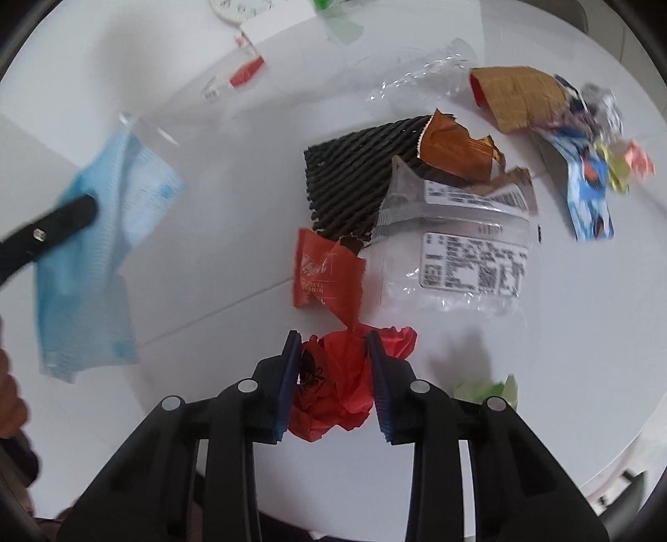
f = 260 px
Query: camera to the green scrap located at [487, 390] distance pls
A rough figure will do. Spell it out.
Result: Eleven centimetres.
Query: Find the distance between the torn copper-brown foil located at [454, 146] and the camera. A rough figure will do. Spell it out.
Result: Fourteen centimetres.
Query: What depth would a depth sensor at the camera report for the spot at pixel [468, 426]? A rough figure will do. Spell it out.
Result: Six centimetres.
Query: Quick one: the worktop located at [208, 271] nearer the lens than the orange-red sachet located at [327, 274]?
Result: No.
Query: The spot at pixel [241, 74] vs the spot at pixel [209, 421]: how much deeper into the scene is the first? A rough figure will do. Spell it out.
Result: Twenty-eight centimetres.
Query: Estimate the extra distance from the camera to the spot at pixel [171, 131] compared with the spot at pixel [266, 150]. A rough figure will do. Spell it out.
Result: Sixteen centimetres.
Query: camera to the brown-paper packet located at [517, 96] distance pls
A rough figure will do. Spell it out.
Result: Twelve centimetres.
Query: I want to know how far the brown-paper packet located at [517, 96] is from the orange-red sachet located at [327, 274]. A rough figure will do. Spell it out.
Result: Twenty centimetres.
